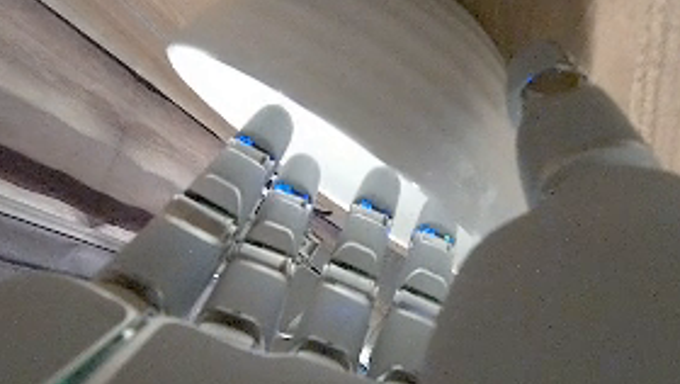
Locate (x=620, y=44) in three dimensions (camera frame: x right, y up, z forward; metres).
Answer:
(0.079, 0.038, 0.146)

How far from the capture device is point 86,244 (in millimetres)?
790

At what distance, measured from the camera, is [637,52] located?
0.145 meters

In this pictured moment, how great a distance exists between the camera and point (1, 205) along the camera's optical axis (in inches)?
26.73

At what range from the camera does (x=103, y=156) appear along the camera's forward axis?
79.5cm

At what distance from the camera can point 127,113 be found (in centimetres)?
82.7

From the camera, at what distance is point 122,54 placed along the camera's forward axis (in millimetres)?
791

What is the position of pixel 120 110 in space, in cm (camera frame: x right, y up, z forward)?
(-30.8, 10.4, 81.6)

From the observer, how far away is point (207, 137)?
987mm

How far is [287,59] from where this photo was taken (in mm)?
132

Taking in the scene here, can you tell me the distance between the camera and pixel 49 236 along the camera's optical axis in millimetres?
739

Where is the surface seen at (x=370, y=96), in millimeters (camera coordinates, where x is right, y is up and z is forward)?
(8, 21, 129)
